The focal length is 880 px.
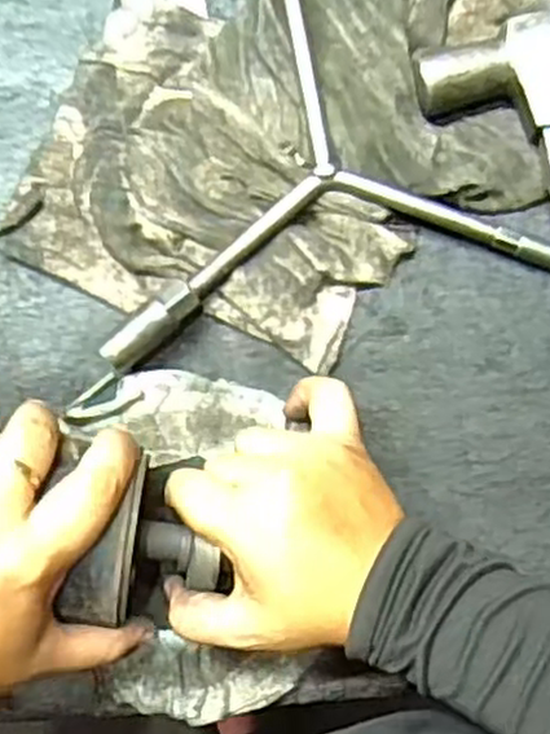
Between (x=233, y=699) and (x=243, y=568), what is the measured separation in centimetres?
8.7

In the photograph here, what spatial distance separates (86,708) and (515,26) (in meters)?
0.37

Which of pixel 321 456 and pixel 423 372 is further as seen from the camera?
pixel 423 372

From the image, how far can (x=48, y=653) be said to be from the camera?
345 mm

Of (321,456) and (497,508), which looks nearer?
(321,456)

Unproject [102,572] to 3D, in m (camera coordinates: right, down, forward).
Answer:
(-0.067, 0.082, 0.348)

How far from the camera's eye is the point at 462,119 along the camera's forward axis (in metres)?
0.44

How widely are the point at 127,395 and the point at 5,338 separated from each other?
0.209ft

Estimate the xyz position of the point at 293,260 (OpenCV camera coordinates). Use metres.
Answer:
(0.010, -0.047, 0.425)

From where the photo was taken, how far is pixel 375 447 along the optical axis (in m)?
0.43

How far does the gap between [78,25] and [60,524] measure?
25.5 cm

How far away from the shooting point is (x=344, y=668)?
1.343 feet

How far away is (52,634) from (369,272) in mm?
217

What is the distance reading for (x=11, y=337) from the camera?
1.447 feet

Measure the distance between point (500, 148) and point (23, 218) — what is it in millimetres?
224

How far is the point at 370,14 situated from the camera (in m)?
0.45

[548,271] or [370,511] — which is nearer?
[370,511]

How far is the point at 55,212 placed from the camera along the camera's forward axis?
439 mm

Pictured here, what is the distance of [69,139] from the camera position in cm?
44.6

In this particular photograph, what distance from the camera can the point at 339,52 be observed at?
1.427ft

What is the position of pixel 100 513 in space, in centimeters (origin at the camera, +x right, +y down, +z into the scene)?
(-6.5, 5.6, 33.8)
